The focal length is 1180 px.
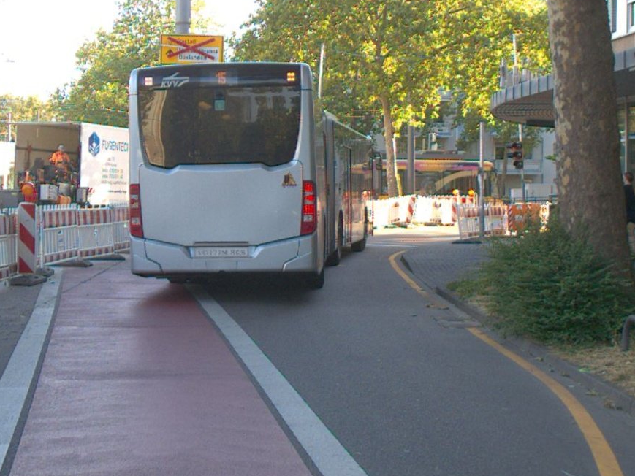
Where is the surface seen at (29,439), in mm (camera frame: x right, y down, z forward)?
(-1743, 1163, 7105)

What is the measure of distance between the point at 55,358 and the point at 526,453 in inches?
187

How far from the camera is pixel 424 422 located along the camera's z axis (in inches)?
314

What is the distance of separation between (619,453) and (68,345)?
5747 mm

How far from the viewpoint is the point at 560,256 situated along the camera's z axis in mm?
12011

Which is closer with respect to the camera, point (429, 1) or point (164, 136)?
point (164, 136)

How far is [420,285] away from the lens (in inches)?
773

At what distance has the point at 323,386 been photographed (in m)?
9.29

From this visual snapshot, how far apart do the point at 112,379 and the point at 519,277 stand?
14.9 feet

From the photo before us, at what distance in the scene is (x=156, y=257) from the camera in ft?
49.4

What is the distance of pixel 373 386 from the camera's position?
30.7ft

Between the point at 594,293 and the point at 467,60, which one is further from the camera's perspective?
the point at 467,60

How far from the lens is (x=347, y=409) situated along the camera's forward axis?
833 centimetres

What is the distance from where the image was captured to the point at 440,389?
933cm

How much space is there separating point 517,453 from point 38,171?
88.3 ft

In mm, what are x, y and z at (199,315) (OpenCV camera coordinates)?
(-1417, 874, 14061)

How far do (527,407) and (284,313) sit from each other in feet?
20.0

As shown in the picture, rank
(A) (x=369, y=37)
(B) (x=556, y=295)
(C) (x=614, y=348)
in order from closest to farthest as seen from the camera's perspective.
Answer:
1. (C) (x=614, y=348)
2. (B) (x=556, y=295)
3. (A) (x=369, y=37)

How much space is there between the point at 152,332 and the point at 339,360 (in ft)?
8.16

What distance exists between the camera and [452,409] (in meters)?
8.43

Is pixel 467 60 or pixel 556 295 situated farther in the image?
pixel 467 60

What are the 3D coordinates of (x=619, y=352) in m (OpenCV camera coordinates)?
(2.57, 0.93, 10.40)

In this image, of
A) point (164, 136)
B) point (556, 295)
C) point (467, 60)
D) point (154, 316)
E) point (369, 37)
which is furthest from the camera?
point (467, 60)
